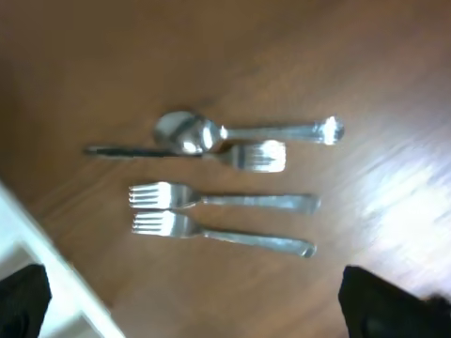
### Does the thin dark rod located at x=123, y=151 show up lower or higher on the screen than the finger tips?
The thin dark rod located at x=123, y=151 is higher in the frame.

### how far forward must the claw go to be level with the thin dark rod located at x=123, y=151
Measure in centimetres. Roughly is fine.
Close to 22 centimetres.

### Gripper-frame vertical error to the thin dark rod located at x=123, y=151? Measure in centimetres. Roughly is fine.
It's 5 centimetres down in the gripper's frame.

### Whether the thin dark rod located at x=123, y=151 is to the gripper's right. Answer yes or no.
no

